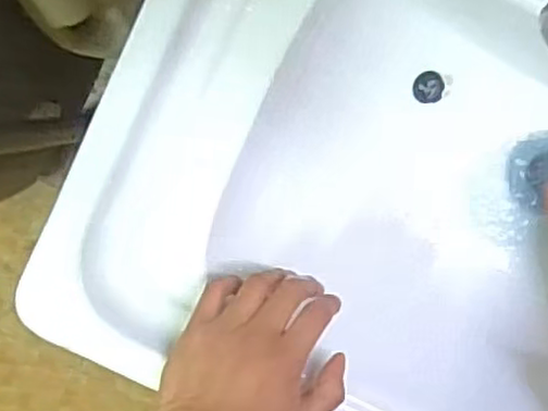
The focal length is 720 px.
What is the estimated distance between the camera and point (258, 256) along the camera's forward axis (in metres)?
0.551

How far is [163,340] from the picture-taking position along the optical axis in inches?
19.85

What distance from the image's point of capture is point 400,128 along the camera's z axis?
59.6cm

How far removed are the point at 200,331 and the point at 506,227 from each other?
29.6 centimetres

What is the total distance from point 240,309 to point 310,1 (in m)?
0.213

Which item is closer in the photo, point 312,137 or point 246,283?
point 246,283

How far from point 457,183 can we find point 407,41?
13.0 centimetres

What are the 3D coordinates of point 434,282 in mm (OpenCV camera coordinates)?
(138, 66, 613)

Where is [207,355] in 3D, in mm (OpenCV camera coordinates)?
(-43, 97, 471)

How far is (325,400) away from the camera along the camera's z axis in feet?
1.545

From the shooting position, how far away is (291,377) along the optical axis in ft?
1.532

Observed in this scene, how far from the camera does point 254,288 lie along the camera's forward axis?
0.482 metres

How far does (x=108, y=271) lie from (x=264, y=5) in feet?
0.679

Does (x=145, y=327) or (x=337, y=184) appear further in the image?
(x=337, y=184)

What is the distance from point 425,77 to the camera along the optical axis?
0.586 metres

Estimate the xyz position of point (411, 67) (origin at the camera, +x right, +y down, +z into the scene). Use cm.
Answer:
(11.2, -11.2, 58.3)

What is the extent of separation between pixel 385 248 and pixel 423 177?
0.069m

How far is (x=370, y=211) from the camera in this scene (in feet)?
1.966

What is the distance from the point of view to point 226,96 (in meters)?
0.498

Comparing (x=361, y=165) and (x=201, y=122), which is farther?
(x=361, y=165)

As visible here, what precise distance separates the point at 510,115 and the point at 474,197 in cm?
7.6
